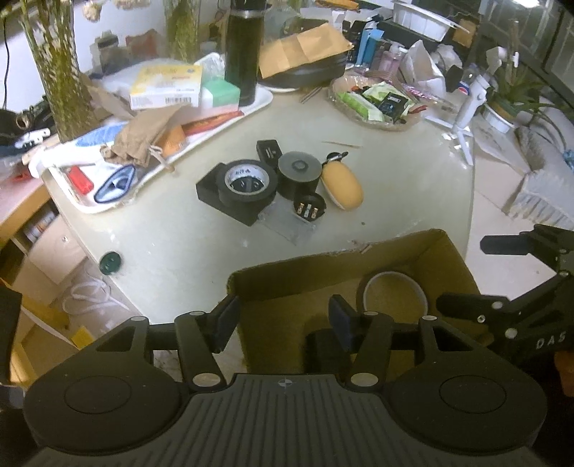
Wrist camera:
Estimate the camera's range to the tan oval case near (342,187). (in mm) 323 millimetres from the camera.
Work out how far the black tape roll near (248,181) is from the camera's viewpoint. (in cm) Looks like 31 centimetres.
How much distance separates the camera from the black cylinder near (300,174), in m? Somewhere near 0.33 metres.
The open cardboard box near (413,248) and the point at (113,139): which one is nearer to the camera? It's the open cardboard box near (413,248).
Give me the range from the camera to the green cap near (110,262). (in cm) About 26 centimetres from the camera.
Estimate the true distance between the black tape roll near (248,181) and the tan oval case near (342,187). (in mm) About 115 millimetres apart.
